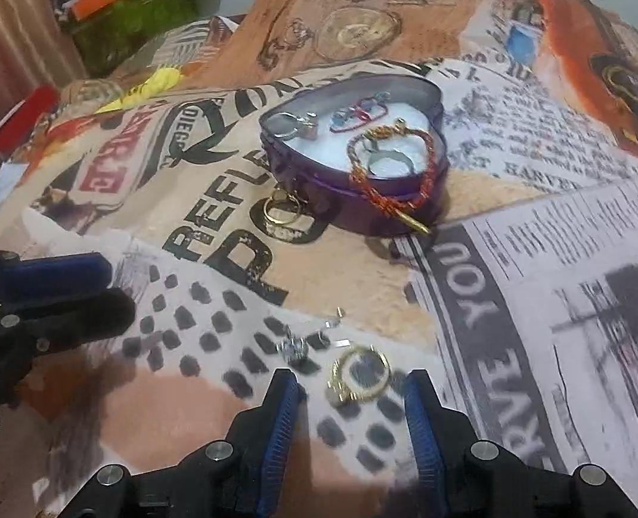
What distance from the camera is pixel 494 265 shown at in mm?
143

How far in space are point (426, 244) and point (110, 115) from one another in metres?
0.325

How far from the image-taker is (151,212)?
183mm

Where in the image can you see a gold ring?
(279, 210)

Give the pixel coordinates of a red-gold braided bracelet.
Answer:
(394,195)

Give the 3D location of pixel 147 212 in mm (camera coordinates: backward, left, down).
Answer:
(-184, 93, -26)

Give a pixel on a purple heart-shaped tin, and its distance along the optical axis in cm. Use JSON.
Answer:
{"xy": [299, 168], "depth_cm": 16.8}

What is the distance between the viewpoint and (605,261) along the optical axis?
0.438ft

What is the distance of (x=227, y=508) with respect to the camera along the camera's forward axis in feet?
0.204

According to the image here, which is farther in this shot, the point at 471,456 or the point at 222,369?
the point at 222,369

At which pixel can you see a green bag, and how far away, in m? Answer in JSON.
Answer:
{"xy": [132, 16], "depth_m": 1.111}

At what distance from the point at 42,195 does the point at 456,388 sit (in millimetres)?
316

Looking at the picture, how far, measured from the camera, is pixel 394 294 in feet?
0.466

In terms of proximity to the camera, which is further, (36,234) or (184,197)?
(36,234)

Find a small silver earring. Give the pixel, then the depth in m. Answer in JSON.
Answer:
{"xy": [296, 347], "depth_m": 0.135}

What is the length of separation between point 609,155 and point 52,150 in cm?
48.0

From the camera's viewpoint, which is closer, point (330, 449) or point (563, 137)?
point (330, 449)

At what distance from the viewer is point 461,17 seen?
1.309 feet

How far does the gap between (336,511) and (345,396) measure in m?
0.040

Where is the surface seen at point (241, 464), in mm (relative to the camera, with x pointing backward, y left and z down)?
(-74, 19, 47)

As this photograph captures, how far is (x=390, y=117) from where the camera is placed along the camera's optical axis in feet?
0.618

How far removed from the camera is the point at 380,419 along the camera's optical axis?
0.111m
